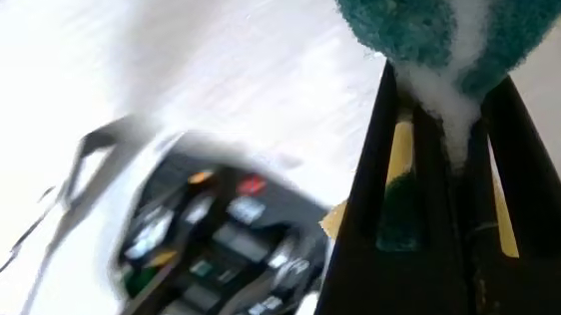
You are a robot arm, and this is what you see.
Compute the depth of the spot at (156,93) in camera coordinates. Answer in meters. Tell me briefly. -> Somewhere near 0.279 m.
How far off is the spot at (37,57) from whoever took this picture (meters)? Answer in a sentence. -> The camera is 0.292 m from the spot at (37,57).
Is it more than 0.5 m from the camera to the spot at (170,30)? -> no
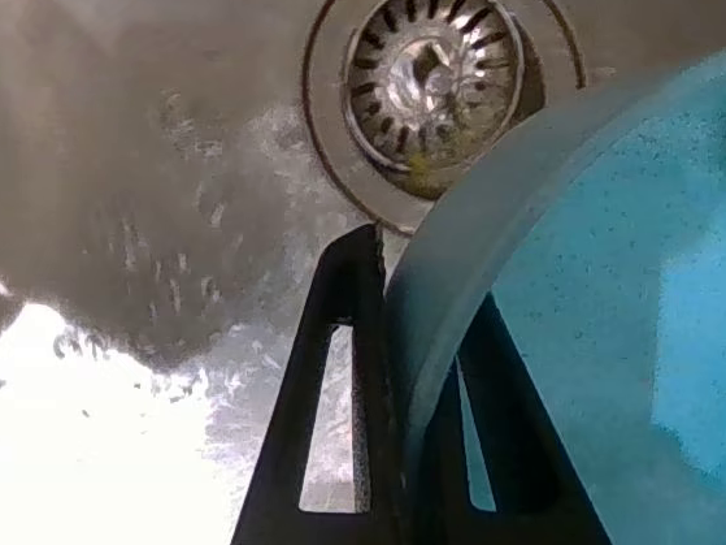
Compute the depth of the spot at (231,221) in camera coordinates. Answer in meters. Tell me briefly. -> Somewhere near 0.285 m.
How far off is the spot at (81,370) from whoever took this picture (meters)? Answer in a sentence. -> The camera is 0.270 m from the spot at (81,370).
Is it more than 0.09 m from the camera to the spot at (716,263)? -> yes
